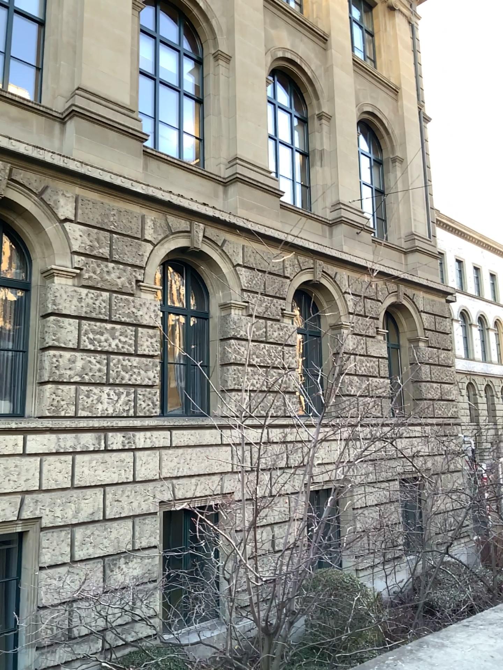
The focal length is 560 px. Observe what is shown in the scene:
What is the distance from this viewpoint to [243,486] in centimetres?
233

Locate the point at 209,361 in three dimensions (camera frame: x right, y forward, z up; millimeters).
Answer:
(-158, 2154, -129)

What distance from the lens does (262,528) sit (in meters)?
2.00

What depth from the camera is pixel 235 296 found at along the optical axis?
2.15 m

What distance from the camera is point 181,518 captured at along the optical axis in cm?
251

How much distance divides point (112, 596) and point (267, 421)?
1110 millimetres

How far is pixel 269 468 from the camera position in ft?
6.74

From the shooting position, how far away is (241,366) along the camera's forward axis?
7.04 feet

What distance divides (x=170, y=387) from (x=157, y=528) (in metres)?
0.64

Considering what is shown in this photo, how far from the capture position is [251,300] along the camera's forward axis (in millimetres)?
2160

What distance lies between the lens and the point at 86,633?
90.3 inches

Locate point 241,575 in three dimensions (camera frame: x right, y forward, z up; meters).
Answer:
(-0.03, 2.04, -0.91)

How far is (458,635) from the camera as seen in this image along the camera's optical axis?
1989 mm

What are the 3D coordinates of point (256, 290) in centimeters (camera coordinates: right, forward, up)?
(2, 217, 15)
